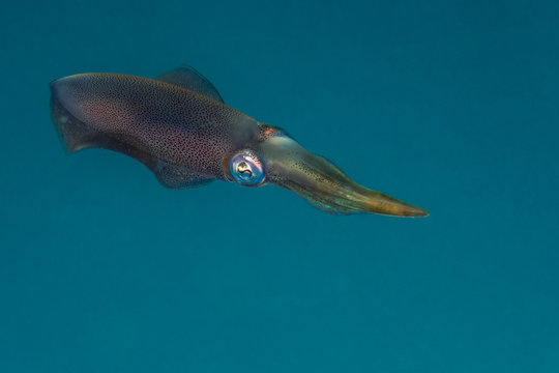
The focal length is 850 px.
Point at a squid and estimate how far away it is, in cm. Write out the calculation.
Position in the image: (202, 140)
Edge pixels: (50, 87), (425, 214)
Size in pixels = √((425 − 50)² + (214 − 87)²) = 396 px
True size ≈ 24.0 cm
Distance from the camera = focal length × true size ÷ size in pixels = 850 × 24.0 ÷ 396 = 51.5 cm
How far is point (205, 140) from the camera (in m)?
0.51
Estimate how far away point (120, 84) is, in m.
0.52
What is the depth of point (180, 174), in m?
0.53
